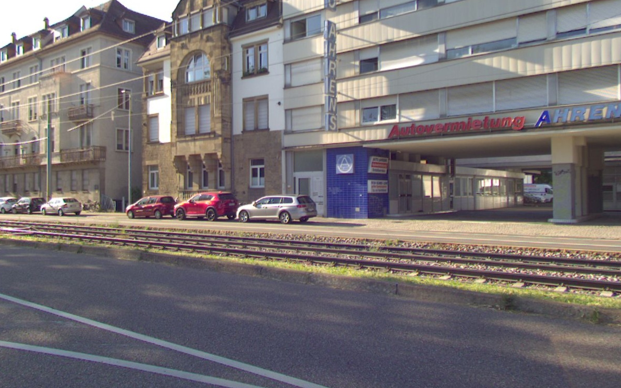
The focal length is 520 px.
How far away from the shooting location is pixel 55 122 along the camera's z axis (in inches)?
1816

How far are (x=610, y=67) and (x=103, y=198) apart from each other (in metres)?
37.0

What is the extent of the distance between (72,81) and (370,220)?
32852mm

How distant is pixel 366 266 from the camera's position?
37.7ft

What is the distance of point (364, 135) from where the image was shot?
29057mm

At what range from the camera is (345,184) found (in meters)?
30.0

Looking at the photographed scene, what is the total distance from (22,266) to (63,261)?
783 mm

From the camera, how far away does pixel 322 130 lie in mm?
30539

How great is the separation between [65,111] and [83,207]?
906cm

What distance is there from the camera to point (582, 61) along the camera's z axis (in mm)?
23427

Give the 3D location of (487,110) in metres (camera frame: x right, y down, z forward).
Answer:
(8.25, -3.88, 25.74)

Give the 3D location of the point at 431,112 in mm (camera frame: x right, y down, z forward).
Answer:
(6056, -4002, 27227)

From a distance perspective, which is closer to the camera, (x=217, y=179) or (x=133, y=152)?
(x=217, y=179)

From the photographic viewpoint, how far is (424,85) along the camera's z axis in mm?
27153

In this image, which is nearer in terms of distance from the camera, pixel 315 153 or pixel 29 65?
pixel 315 153

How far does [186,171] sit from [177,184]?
134cm

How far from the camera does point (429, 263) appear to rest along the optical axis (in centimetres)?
1168

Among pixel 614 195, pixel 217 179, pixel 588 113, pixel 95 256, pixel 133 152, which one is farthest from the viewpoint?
pixel 133 152

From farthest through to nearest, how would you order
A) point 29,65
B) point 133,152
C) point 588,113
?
point 29,65 > point 133,152 > point 588,113

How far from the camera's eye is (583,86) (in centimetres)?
2363

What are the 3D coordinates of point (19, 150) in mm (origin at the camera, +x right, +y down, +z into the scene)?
(-30783, -4395, 51685)

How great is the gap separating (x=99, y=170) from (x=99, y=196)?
7.41 ft
